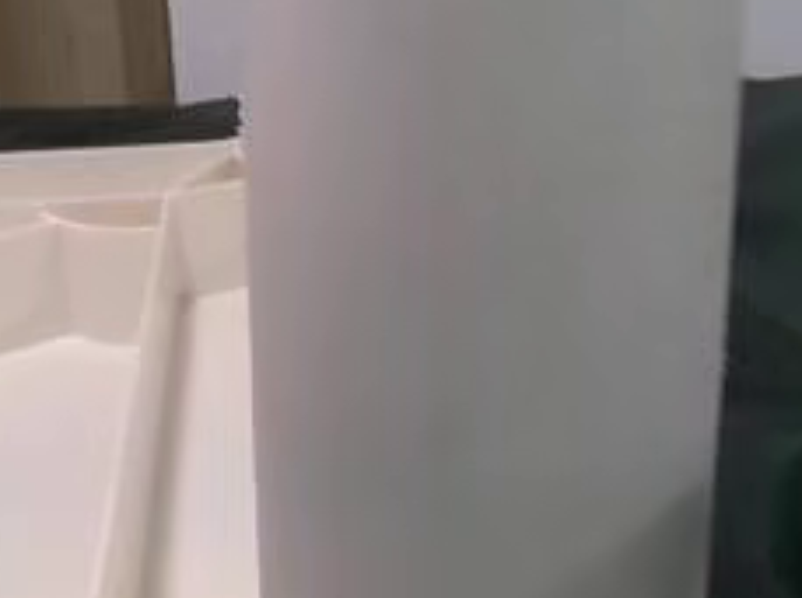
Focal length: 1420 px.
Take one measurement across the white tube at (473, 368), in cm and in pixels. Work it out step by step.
Physical span: about 3.2 cm
Edges: (256, 368), (719, 370)
Span in pixels = sqrt((719 - 256)^2 + (370 - 368)^2) = 463 px
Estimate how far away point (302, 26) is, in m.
0.089
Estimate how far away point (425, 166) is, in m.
0.088
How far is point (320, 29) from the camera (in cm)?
8.8
